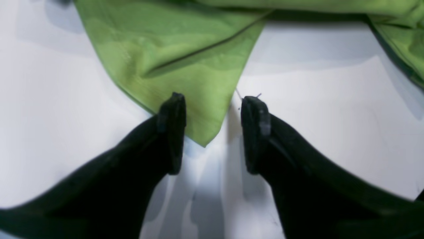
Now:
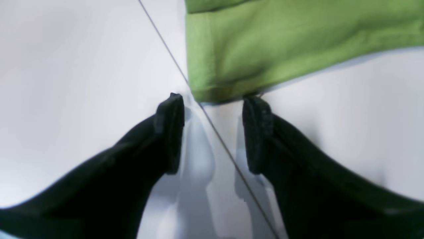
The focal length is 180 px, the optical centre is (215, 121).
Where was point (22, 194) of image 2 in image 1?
out of view
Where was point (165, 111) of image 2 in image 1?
on the gripper
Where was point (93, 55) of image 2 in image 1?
out of view
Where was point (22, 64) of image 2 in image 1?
out of view
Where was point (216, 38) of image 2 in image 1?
out of view
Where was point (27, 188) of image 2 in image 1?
out of view
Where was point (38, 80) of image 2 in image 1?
out of view
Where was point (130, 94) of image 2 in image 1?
out of view
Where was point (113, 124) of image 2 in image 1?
out of view
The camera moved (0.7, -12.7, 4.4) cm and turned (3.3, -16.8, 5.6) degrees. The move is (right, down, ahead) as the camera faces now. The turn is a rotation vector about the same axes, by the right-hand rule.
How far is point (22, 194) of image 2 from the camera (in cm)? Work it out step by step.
In image 1: out of view, so can't triangulate
Depth: about 15.6 cm
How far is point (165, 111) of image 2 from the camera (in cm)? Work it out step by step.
In image 1: it moves with the camera, so can't triangulate
Depth: about 8.4 cm
